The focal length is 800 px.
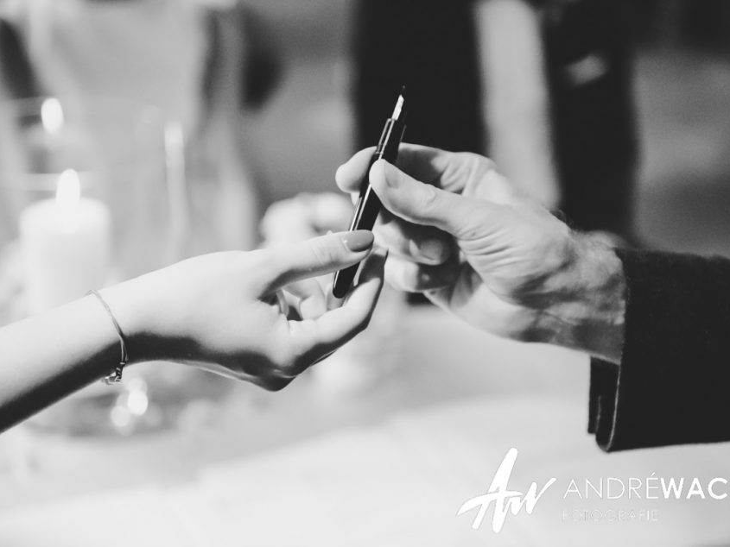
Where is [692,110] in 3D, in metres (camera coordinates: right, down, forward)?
(1.03, -0.51, 2.50)

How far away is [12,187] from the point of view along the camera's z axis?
3.69ft

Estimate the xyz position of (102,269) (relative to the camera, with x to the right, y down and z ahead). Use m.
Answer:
(-0.25, 0.00, 0.76)

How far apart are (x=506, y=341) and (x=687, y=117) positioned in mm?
1913

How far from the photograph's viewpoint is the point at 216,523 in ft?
2.08

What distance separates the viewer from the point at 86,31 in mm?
1274

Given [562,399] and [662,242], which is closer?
[562,399]

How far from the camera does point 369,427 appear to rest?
29.3 inches

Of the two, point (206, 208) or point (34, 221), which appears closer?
point (34, 221)

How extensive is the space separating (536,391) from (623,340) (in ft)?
0.58

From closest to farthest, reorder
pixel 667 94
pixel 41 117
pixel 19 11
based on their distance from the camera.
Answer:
pixel 41 117 → pixel 19 11 → pixel 667 94

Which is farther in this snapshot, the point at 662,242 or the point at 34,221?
the point at 662,242

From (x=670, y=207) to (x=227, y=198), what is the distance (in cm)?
131

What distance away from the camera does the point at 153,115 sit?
102 cm

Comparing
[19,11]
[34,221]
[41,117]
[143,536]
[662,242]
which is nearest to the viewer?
[143,536]

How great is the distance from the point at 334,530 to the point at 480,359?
28 centimetres

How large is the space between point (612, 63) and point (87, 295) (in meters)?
1.24

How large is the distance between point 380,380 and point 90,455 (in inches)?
11.1

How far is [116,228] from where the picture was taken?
1.14 m

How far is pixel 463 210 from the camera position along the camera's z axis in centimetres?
58

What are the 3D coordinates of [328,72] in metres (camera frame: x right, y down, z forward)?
(-0.11, -0.59, 2.33)

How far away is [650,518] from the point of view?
62 centimetres

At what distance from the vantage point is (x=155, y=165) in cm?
97
